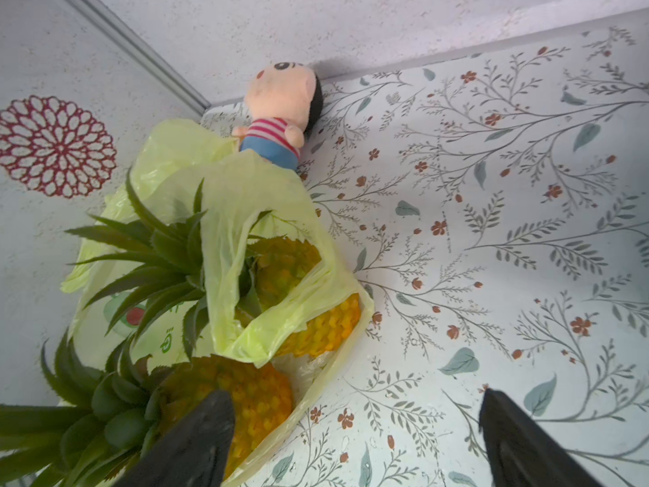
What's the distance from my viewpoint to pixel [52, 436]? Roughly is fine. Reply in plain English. Pixel [52, 436] lies at roughly 20 centimetres from the camera.
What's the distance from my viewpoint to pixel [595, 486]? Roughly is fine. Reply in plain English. Pixel [595, 486] lies at roughly 6 centimetres from the camera.
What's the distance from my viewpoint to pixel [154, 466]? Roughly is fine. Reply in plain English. Pixel [154, 466] lies at roughly 7 centimetres from the camera.
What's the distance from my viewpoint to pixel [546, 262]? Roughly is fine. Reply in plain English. Pixel [546, 262] lies at roughly 24 centimetres from the camera.
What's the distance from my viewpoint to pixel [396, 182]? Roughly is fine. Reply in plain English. Pixel [396, 182] lies at roughly 36 centimetres from the camera.
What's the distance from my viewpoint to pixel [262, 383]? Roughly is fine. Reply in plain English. Pixel [262, 383] lies at roughly 29 centimetres from the camera.
